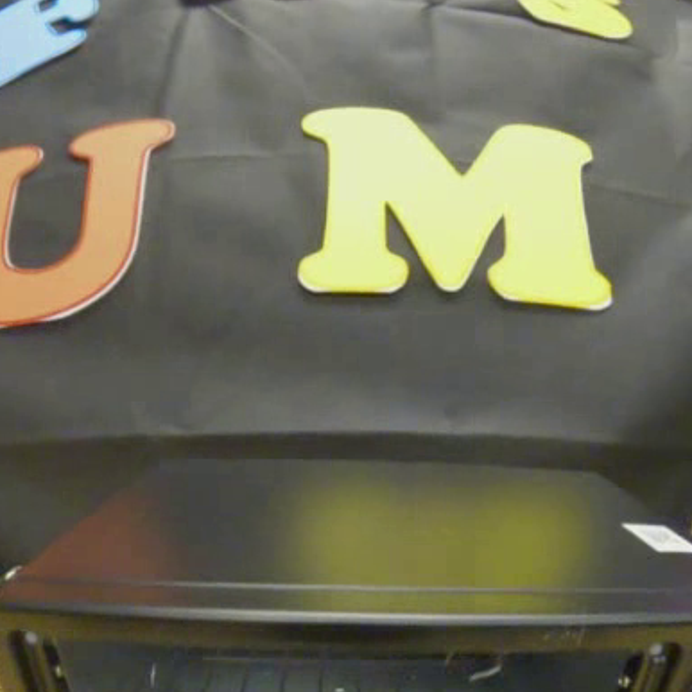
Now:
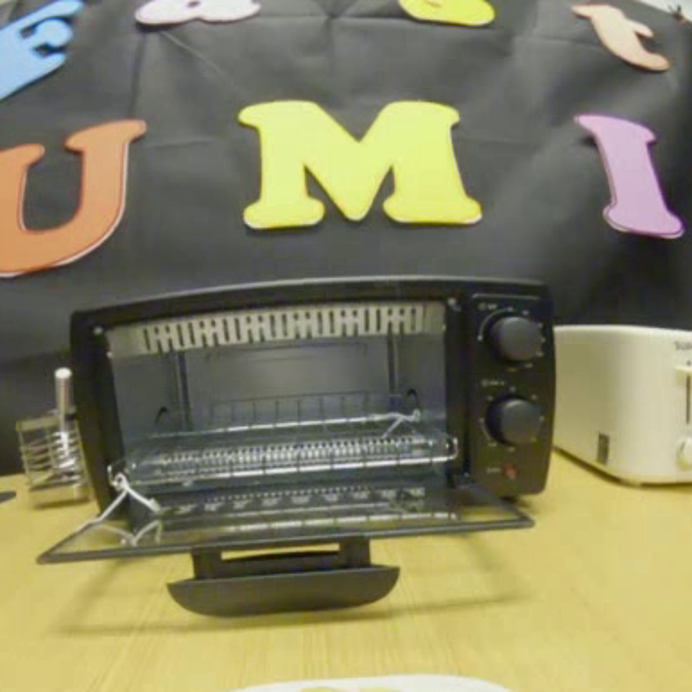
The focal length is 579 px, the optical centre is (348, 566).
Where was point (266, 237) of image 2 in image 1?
[326, 306]
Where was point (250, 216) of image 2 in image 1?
[307, 271]
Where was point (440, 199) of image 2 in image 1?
[561, 272]
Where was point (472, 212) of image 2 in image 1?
[600, 294]
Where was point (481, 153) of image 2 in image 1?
[616, 208]
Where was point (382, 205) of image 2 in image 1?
[486, 272]
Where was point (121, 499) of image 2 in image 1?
out of view
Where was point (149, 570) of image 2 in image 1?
out of view
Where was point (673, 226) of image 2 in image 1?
out of view
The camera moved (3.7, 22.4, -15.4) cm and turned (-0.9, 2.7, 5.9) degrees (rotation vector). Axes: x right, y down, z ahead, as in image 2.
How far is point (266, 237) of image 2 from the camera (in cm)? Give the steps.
Same point in image 1: (326, 306)
Lens distortion: too large to triangulate
Depth by eye ~ 68.0 cm
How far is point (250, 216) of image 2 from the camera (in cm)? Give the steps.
Same point in image 1: (307, 271)
Lens distortion: too large to triangulate
Depth by eye ~ 66.5 cm
